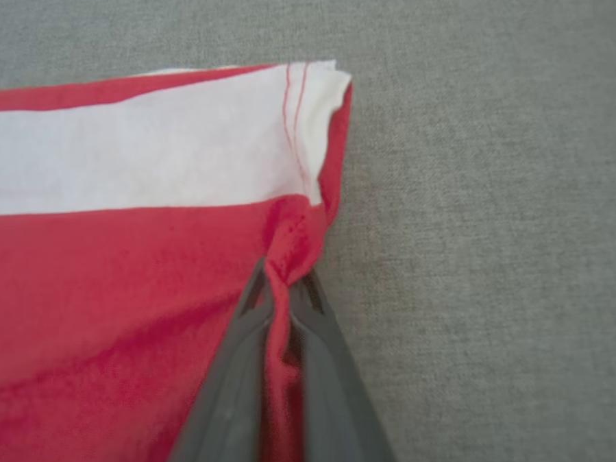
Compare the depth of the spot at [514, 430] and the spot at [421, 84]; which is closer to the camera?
the spot at [514, 430]
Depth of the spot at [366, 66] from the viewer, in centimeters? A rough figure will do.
approx. 13 centimetres
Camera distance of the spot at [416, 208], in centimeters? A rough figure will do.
approx. 11 centimetres
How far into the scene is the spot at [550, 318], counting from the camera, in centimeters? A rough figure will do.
approx. 9 centimetres
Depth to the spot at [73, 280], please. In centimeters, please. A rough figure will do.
approx. 10 centimetres
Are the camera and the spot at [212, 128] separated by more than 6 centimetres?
yes
